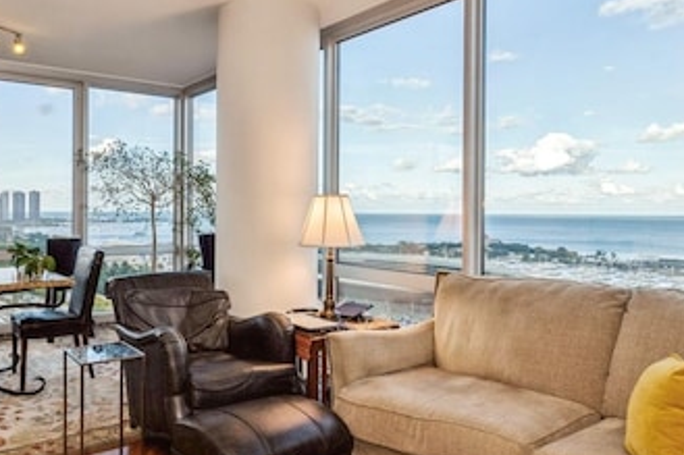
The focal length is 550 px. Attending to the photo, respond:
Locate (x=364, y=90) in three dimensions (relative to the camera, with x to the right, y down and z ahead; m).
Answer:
(0.13, -1.05, 4.33)

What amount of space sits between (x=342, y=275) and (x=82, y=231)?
291cm

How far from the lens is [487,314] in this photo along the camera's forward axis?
283 cm

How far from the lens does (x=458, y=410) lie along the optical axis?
227 centimetres

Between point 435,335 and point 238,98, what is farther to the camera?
point 238,98

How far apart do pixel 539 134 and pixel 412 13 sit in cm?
125

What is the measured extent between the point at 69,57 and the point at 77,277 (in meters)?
2.32

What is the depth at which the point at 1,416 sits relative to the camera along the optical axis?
2984 millimetres

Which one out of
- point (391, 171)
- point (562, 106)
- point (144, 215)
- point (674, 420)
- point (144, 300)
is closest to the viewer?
point (674, 420)

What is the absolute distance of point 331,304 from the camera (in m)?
3.34

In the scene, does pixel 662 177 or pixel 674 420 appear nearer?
pixel 674 420

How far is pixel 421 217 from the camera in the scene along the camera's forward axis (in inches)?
156

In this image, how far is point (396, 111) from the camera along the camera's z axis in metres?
4.16

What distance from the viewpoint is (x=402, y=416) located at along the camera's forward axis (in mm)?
2339

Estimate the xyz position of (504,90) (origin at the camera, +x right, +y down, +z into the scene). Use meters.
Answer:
(0.93, -0.83, 3.59)

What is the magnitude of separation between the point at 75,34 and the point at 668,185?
411 centimetres

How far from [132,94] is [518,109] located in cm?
408

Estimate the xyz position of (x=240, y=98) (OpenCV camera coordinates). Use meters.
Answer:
(-0.73, -0.90, 3.78)

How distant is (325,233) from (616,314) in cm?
145

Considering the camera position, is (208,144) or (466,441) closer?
(466,441)

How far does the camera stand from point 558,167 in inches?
134

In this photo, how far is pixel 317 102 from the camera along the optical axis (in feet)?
13.1

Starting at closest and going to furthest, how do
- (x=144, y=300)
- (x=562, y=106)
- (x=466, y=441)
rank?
(x=466, y=441) → (x=144, y=300) → (x=562, y=106)
